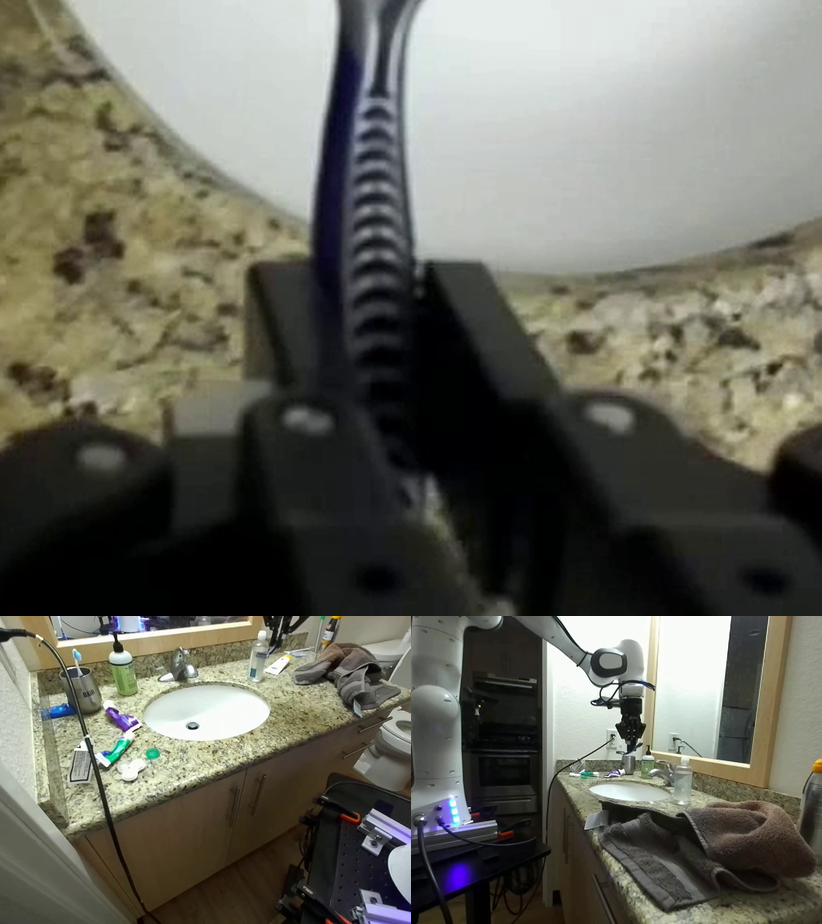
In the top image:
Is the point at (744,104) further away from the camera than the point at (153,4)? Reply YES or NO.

YES

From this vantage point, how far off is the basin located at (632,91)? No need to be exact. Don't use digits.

Four hundred fifty-nine millimetres

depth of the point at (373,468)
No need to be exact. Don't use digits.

One hundred twenty-five millimetres

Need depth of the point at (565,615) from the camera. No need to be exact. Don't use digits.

One hundred twenty-nine millimetres

